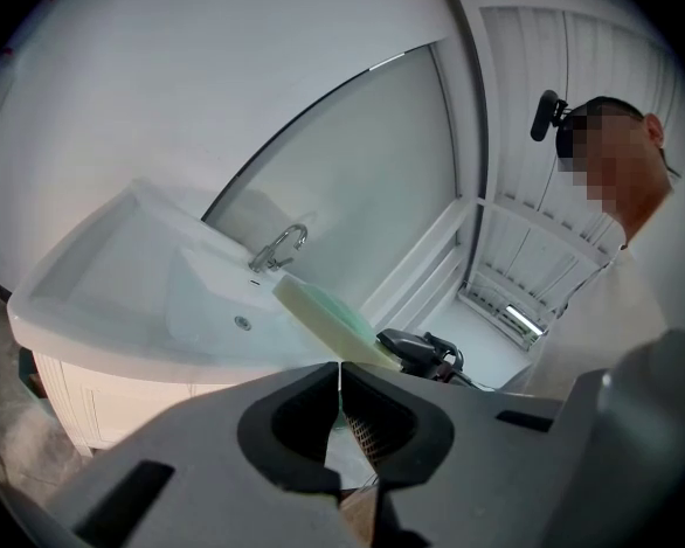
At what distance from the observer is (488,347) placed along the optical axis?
3.089 m

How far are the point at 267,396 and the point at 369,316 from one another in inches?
68.30

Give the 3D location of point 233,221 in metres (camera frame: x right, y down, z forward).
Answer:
(-0.472, -0.230, 0.676)

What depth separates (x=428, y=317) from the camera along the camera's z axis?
9.900ft

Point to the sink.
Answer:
(94,312)

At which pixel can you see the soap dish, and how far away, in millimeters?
(326, 318), 125 millimeters

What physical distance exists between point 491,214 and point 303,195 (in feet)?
6.978

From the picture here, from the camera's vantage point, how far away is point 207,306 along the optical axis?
46.7 cm

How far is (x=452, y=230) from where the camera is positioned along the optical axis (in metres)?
1.704

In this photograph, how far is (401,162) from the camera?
103.7cm

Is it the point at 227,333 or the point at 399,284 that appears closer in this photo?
the point at 227,333

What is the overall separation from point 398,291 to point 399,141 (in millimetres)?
1266

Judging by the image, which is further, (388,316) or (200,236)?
(388,316)

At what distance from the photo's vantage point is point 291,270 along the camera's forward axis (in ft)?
3.304

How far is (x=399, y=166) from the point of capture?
1.045 m

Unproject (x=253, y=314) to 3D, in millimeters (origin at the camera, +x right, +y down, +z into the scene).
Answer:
(-352, 161, 640)

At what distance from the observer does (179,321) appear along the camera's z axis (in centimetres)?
33.6

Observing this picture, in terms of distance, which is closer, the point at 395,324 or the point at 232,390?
the point at 232,390

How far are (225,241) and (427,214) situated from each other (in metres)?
1.646
